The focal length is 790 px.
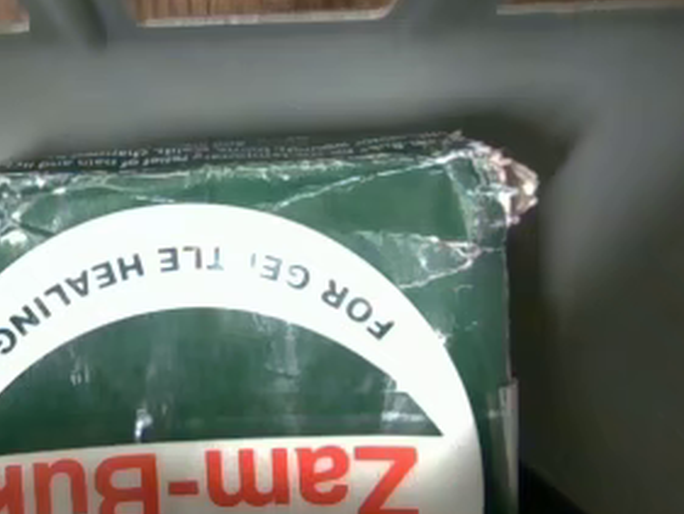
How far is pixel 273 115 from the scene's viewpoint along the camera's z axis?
0.096 metres

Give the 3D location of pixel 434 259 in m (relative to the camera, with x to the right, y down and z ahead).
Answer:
(0.008, 0.000, 0.074)

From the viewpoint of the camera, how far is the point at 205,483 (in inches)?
2.85

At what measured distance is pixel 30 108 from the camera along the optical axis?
92mm

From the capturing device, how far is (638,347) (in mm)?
104

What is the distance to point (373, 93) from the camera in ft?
0.320

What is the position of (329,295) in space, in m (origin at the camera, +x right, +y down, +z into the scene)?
(-0.001, 0.003, 0.073)

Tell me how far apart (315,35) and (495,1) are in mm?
21

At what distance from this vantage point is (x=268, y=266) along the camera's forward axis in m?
0.072

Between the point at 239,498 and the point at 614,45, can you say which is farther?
the point at 614,45

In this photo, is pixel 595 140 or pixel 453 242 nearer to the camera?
pixel 453 242

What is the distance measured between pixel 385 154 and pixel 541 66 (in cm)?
3.6

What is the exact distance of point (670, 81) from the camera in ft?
0.338

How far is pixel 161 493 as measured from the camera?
0.236ft

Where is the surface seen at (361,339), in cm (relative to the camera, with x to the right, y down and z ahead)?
(0.1, 0.7, 7.4)

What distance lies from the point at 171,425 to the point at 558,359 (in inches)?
2.04

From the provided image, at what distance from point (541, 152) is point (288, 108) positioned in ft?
0.102

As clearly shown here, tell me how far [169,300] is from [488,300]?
0.095ft

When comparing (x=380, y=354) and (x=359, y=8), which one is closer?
(x=380, y=354)

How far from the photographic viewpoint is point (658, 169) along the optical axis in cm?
10.4

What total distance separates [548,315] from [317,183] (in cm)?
4.3
